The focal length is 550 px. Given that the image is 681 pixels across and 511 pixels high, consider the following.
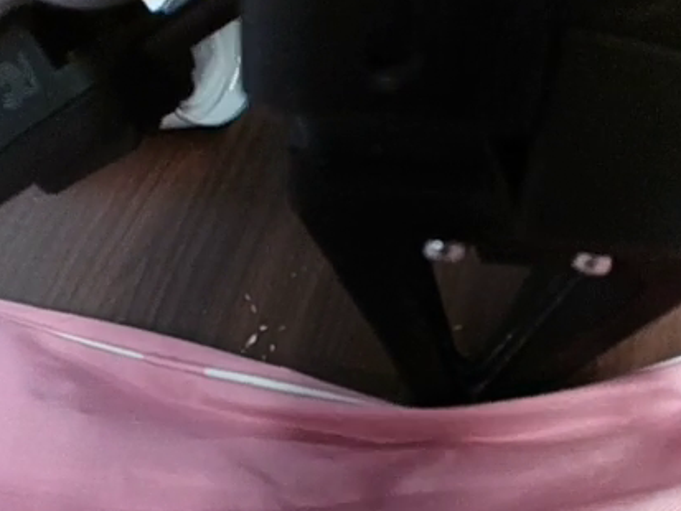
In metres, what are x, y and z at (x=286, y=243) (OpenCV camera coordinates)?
(-0.018, -0.004, 0.187)

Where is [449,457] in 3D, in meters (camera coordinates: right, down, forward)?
(0.023, 0.044, 0.115)

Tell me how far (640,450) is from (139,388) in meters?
0.144

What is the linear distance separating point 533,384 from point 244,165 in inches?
6.18

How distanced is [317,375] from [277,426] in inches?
0.78

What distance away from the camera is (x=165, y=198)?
0.771ft

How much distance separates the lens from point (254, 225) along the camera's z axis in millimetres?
199

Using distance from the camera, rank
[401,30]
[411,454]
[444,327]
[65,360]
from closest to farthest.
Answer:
[401,30]
[444,327]
[411,454]
[65,360]

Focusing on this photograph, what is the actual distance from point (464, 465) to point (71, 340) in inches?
5.92

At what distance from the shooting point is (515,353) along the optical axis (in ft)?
0.336

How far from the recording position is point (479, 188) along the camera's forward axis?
0.203 feet

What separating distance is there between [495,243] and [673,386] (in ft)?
0.227

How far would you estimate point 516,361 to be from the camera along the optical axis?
0.102 meters

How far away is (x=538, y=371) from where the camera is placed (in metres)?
0.099

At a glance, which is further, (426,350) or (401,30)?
(426,350)

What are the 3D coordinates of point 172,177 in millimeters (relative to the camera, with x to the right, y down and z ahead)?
(-76, -36, 243)

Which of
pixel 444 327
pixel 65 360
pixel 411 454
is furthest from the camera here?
pixel 65 360

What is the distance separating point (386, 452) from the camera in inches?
4.78

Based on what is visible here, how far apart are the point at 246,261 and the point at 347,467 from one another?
8.8 centimetres

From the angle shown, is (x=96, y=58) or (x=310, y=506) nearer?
(x=96, y=58)

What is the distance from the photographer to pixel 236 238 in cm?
19.9

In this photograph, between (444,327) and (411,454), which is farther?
(411,454)

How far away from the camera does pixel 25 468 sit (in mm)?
162
